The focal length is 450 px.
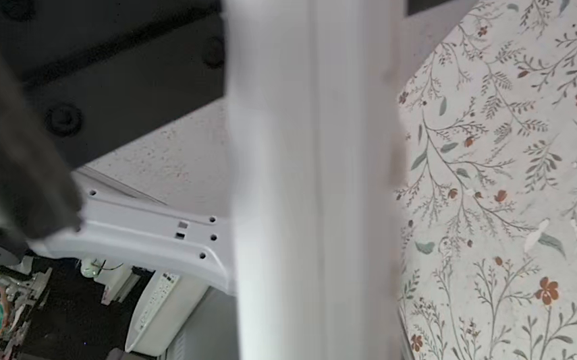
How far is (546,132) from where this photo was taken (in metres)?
0.394

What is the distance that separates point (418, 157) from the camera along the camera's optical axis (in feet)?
1.731

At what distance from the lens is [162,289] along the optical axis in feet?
2.882

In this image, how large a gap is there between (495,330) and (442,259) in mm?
89

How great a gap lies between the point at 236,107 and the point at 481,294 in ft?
1.260

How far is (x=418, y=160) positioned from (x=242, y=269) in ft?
1.623

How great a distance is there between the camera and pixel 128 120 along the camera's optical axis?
11.6 centimetres

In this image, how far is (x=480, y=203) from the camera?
0.421 m

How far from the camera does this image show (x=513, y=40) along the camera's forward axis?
0.478 metres

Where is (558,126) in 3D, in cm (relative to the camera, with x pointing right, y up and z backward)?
(24.0, 4.4, -38.7)

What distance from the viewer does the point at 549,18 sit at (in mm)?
448

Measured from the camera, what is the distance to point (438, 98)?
1.778 ft

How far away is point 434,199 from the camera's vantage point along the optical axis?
1.557 ft

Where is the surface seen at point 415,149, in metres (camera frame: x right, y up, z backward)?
(0.154, 0.034, -0.537)

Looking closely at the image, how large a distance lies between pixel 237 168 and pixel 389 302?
0.94 inches

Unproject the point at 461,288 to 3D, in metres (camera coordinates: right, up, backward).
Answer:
(0.158, -0.092, -0.398)
